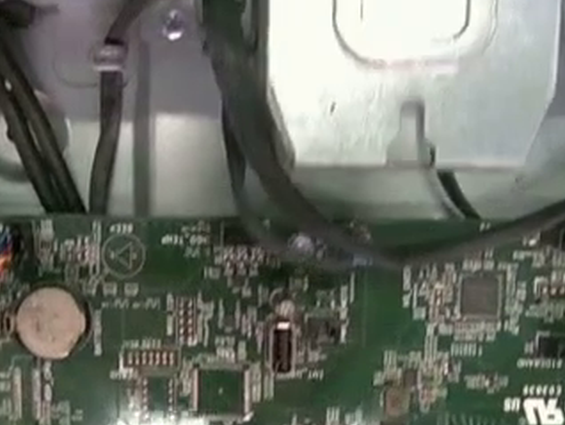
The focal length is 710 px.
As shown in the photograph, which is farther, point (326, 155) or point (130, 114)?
point (130, 114)

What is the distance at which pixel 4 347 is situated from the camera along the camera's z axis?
0.195 metres

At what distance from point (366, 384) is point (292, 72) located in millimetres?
114

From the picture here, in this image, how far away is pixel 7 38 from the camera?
20.9 centimetres

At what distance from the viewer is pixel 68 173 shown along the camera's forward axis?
208mm

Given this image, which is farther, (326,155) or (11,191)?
(11,191)

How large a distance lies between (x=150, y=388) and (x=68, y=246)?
4.8cm

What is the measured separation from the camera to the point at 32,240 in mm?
196

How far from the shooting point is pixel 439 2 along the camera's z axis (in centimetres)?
12.3

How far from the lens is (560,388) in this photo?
211mm

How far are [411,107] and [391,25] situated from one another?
14mm

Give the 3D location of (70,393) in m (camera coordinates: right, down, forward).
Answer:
(-0.062, 0.053, 0.197)

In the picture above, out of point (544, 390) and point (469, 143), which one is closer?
point (469, 143)

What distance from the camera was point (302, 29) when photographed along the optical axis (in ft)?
0.396

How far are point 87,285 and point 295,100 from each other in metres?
0.104

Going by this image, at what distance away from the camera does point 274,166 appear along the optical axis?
0.136 meters

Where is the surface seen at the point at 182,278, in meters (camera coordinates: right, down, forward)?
(-0.029, 0.019, 0.200)

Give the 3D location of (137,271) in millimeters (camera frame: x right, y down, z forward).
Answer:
(-42, 17, 199)

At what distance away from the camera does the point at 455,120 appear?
4.86 inches

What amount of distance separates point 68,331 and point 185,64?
86 millimetres
